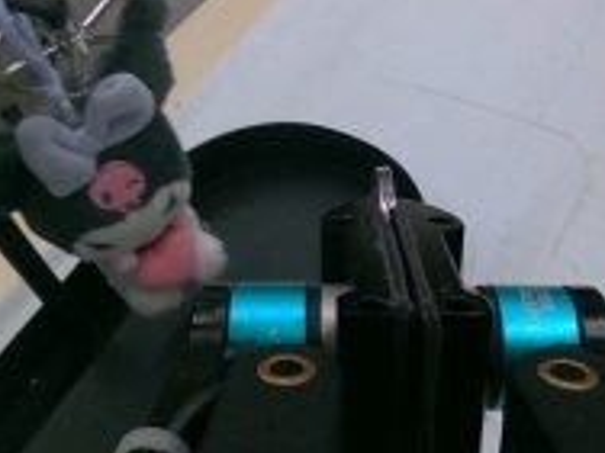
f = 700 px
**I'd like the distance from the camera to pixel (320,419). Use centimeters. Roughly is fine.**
roughly 7 cm

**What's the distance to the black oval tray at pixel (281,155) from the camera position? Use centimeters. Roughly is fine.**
roughly 39 cm

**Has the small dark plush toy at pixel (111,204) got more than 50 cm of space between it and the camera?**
no

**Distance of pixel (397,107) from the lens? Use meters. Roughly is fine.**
roughly 0.41 m

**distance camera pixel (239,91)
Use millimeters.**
roughly 437 mm

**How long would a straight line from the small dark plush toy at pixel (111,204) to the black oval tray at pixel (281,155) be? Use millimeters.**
roughly 153 mm

